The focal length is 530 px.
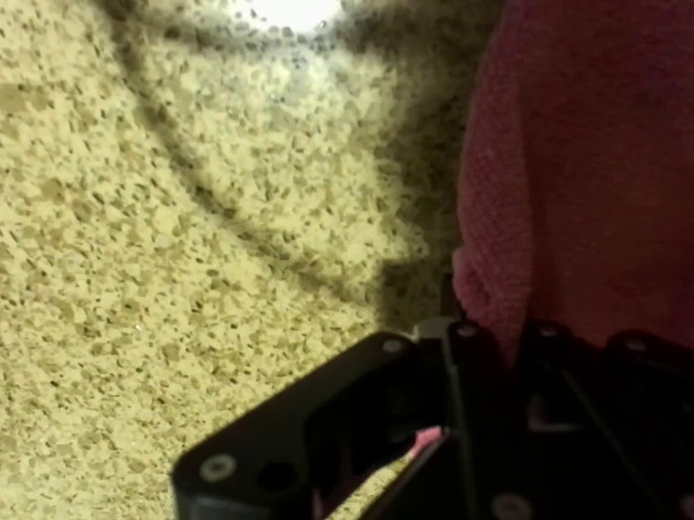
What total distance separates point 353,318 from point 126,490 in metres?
0.14

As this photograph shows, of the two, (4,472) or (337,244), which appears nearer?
(337,244)

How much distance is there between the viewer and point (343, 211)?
0.17m

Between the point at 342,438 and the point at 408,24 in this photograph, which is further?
the point at 408,24

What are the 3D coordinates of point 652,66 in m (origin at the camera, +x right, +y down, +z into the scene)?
(0.082, -0.052, 0.137)

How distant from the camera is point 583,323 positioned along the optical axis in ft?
0.55

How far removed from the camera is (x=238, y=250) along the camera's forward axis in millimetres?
182

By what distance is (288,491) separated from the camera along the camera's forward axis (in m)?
0.09

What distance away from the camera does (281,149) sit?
6.50 inches

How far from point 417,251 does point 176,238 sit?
0.266ft

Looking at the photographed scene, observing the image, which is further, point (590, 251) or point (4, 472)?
point (4, 472)

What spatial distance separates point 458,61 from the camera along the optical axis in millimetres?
147

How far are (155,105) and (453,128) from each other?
90 millimetres

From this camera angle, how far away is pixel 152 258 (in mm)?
188

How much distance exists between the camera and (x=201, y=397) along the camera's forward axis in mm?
211

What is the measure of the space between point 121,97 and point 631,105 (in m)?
0.15

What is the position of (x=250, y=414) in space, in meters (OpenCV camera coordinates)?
(-0.018, 0.028, 0.099)
